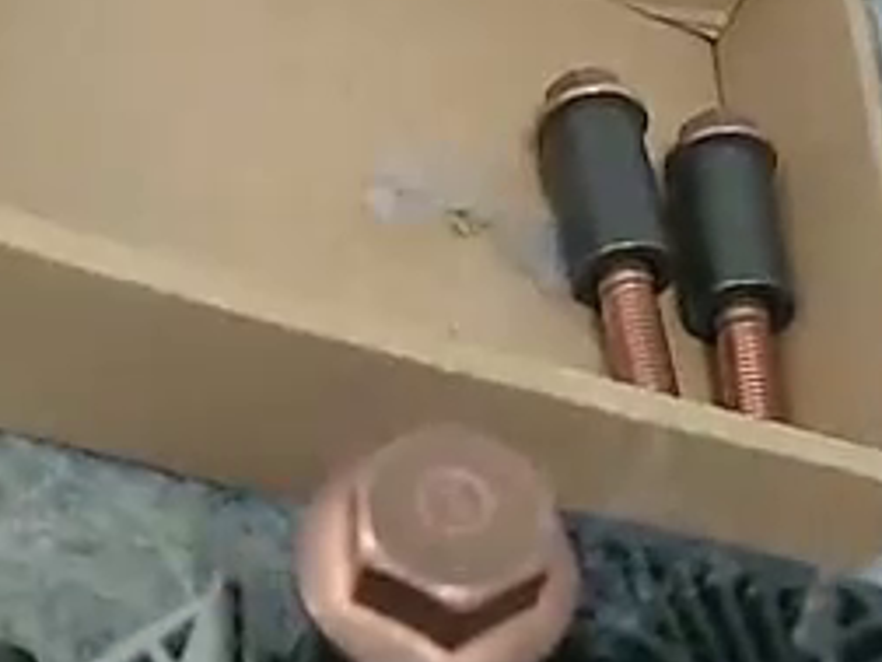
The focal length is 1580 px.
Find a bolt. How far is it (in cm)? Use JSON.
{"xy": [596, 176], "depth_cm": 28.9}
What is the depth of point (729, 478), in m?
0.23
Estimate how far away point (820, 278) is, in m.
0.28
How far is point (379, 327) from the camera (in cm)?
21.3
